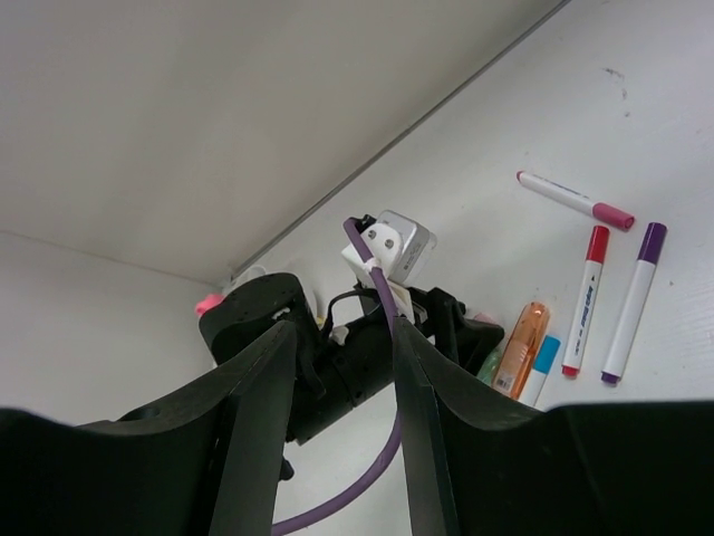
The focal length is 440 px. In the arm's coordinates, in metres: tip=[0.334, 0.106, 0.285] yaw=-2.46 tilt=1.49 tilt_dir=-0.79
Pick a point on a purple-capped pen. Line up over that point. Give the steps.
Purple-capped pen: at (650, 250)
Where the gripper would land: (657, 431)
Gap right in the picture ≈ 0.041 m
Gap up in the picture ≈ 0.119 m
Picture right, in the arm's axes = (cos(yaw), sin(yaw)) = (cos(-2.46), sin(-2.46)) = (-0.777, -0.630)
Picture up, in the arm's axes = (-sin(yaw), cos(yaw)) = (0.630, -0.777)
Move = gap right × picture right + gap up × picture up = 0.041 × (-0.777, -0.630) + 0.119 × (0.630, -0.777) = (0.043, -0.118) m
New position = tip + move = (0.334, 0.106) + (0.043, -0.118) = (0.377, -0.012) m
Distance to move = √(0.043² + (-0.118)²) = 0.126 m
Lined up already (within 0.02 m)? 0.126 ≥ 0.02, so no
